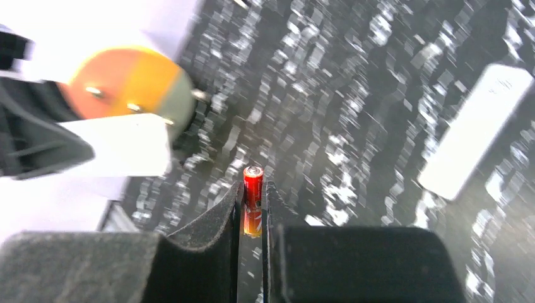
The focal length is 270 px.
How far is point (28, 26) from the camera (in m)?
0.555
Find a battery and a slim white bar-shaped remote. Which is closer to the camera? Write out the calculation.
Battery: pixel (253, 173), depth: about 13.8 cm
Slim white bar-shaped remote: pixel (504, 83), depth: about 29.7 cm
Depths: 13.8 < 29.7
Answer: battery
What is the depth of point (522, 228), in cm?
26.1
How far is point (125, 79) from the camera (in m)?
0.498
